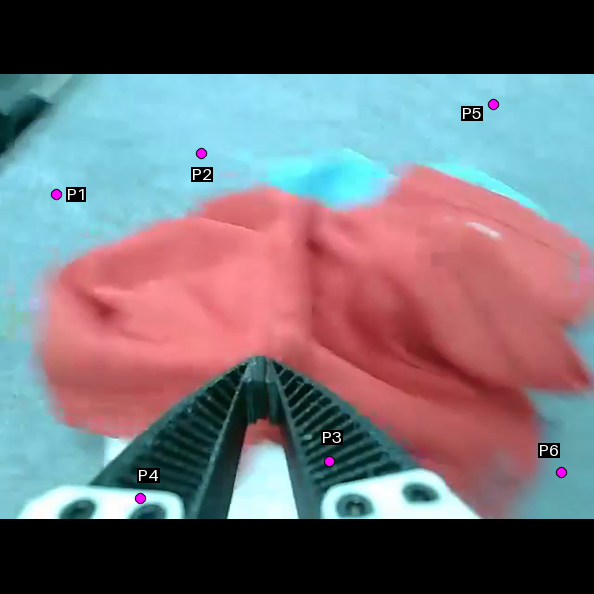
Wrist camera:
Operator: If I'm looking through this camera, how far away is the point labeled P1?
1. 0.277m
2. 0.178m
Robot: 1.
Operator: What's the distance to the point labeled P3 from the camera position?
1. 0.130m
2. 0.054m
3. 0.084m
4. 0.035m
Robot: 3.
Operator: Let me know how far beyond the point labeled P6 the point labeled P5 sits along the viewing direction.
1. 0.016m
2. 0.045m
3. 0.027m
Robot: 2.
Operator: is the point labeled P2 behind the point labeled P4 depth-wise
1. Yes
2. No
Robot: 1.
